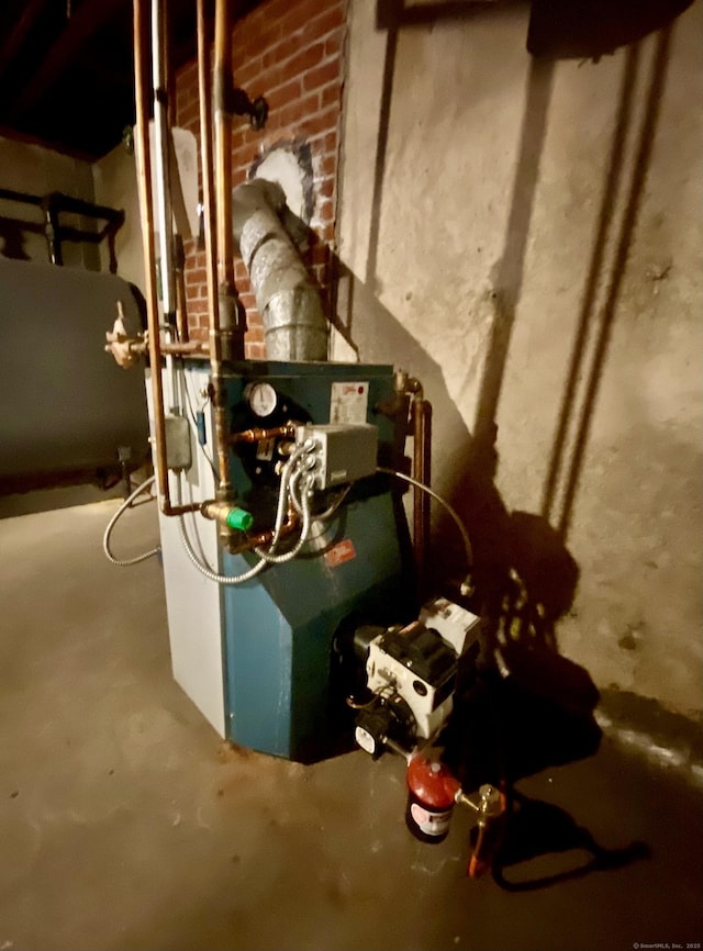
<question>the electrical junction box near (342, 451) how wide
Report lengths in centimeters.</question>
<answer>My estimate is 16.0 cm.</answer>
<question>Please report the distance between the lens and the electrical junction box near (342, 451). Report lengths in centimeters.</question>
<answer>Roughly 102.1 cm from the viewpoint.</answer>
